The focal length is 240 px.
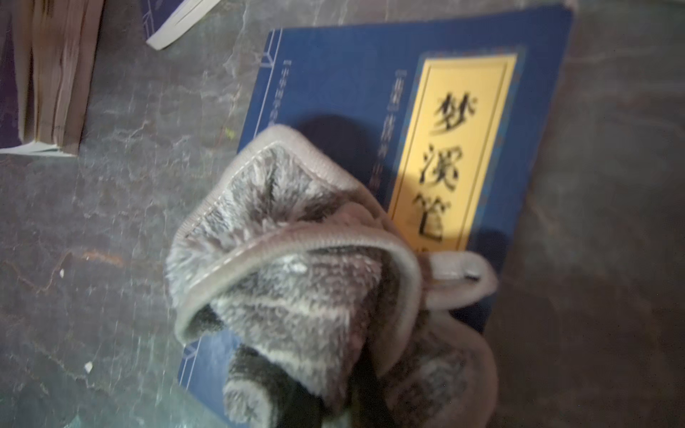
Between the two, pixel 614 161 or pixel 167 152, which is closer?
pixel 614 161

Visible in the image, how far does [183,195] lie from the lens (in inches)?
6.25

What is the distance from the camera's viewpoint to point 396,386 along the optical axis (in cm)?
7.9

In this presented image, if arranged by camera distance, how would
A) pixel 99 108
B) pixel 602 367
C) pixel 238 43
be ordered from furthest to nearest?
1. pixel 99 108
2. pixel 238 43
3. pixel 602 367

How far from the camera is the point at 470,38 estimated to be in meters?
0.09

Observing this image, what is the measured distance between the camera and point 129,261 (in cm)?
17.2

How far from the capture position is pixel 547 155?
0.298 ft

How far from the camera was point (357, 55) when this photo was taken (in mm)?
112

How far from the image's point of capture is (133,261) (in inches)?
6.71

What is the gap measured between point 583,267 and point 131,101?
29.0 centimetres

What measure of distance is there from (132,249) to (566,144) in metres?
0.25

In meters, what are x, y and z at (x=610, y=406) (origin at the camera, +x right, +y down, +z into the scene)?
(0.089, 0.059, 0.078)

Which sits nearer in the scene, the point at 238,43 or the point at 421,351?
the point at 421,351

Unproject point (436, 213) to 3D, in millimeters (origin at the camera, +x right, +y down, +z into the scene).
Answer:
(36, 1, 89)

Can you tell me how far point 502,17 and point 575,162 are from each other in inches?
2.18

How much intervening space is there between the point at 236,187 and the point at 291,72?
68 mm

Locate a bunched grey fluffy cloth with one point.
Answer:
(295, 273)

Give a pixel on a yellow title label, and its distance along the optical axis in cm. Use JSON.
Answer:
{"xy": [452, 149], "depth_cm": 8.9}

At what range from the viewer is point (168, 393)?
0.481 feet
